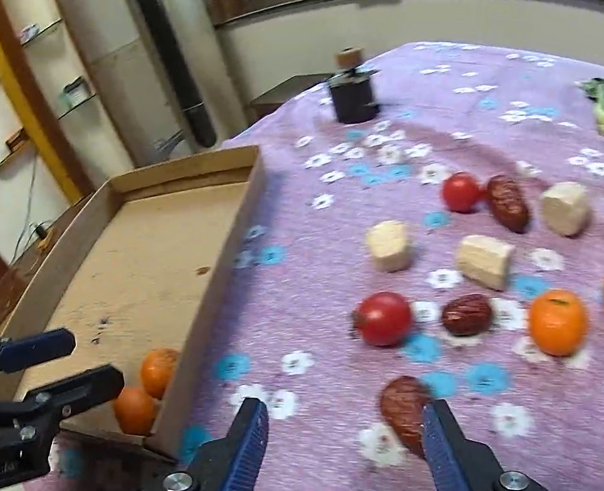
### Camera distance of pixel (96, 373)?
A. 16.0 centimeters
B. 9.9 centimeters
A

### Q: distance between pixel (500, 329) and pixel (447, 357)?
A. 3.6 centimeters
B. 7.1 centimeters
A

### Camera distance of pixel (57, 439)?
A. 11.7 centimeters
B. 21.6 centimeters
B

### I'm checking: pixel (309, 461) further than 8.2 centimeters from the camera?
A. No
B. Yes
B

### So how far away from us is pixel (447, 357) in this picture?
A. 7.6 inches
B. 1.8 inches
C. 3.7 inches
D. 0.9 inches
A

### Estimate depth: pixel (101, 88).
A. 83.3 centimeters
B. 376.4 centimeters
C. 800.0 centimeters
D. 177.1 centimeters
D

